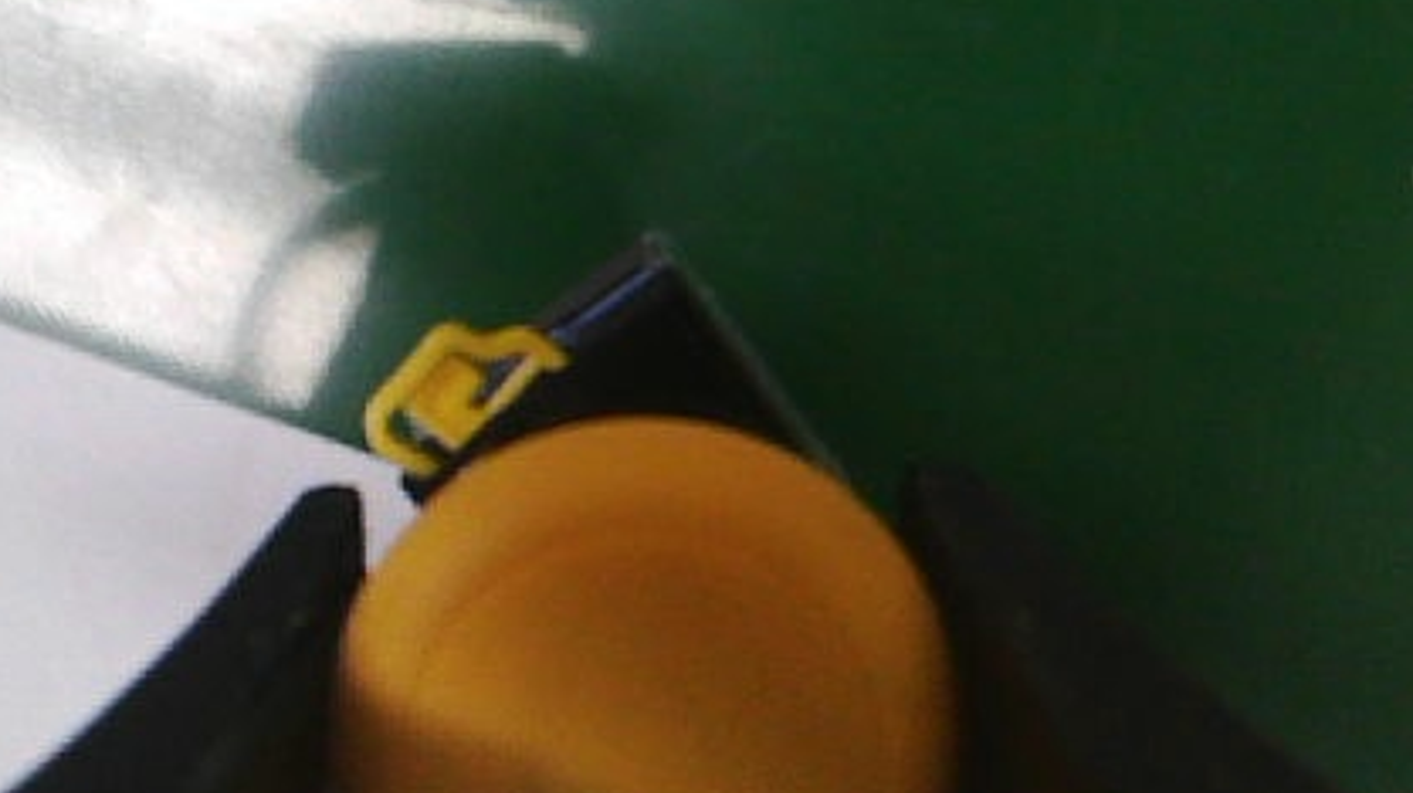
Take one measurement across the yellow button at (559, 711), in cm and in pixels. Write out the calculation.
Physical size ≈ 3.4 cm
Endpoints: (337, 711), (953, 711)
Size in the image = 953 − 337 = 616 px
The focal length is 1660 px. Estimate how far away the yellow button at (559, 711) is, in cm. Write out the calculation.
Depth = focal length × physical size ÷ size in the image = 1660 × 3.4 ÷ 616 = 9.2 cm
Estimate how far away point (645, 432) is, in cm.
10.1
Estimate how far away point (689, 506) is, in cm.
9.7
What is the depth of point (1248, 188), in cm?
24.4
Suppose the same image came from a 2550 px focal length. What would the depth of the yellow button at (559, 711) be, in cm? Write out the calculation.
Depth = focal length × physical size ÷ size in the image = 2550 × 3.4 ÷ 616 = 14.1 cm
